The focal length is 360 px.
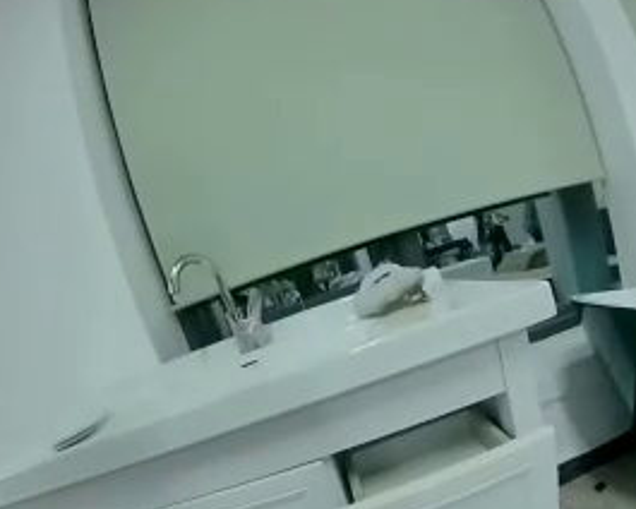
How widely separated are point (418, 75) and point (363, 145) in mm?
313

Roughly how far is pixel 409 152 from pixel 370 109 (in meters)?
0.184

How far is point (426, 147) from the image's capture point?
3.865ft

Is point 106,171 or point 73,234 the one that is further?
point 106,171

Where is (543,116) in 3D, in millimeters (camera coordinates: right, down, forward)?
(773, -533, 1185)

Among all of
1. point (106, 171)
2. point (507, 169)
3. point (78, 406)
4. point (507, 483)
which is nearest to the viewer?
point (507, 483)

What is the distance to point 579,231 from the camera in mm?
1448

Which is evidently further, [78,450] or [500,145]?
[500,145]

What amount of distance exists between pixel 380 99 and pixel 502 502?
1165mm

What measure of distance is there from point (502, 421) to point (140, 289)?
96.8 centimetres

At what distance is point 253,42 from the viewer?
120.4cm

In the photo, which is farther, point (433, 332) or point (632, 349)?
point (632, 349)

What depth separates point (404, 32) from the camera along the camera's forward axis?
1.204 meters

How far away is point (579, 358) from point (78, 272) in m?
1.505

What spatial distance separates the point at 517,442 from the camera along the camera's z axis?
1.168 feet

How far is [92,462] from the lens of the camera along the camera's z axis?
424 mm

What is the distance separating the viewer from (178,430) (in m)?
0.423

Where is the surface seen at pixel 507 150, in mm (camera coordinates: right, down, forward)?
(626, -382, 1177)

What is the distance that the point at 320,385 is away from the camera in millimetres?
428

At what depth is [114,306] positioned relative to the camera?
0.941 m

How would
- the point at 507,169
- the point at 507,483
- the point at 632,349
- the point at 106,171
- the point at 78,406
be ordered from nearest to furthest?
the point at 507,483
the point at 632,349
the point at 78,406
the point at 106,171
the point at 507,169

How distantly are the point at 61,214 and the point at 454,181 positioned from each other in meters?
1.187

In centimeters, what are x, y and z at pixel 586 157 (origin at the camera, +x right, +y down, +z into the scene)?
(96.0, -41.5, 117.6)
